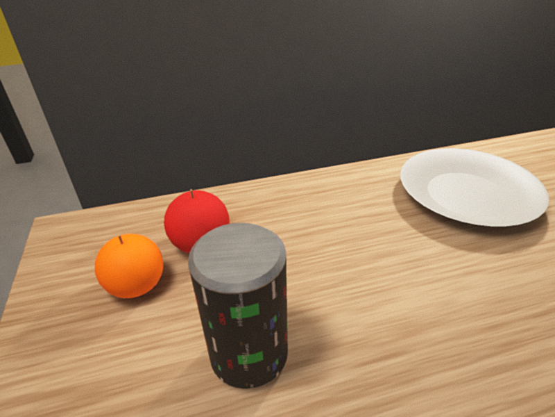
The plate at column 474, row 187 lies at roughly 0.521 m from the camera.
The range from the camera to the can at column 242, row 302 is 0.250 m.
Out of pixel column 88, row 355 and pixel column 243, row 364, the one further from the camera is pixel column 88, row 355.
